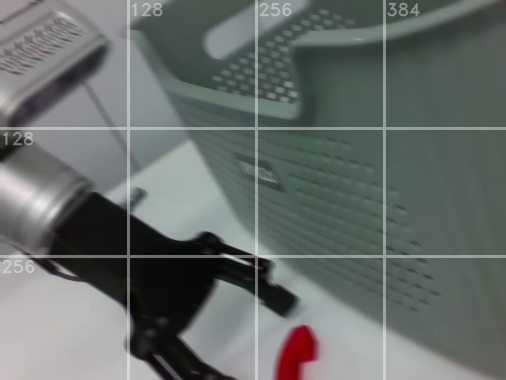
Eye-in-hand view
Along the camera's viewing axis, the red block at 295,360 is 367 mm out.
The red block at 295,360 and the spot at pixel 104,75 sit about 549 mm from each other.
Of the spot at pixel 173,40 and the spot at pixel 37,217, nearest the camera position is the spot at pixel 37,217.
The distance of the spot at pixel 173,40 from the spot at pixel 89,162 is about 372 mm.
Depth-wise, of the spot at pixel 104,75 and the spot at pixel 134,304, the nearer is the spot at pixel 134,304.
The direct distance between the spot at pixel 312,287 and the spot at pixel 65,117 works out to 496 mm.
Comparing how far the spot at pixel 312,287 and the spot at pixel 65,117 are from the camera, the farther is the spot at pixel 65,117.
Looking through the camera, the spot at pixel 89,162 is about 827 mm away.
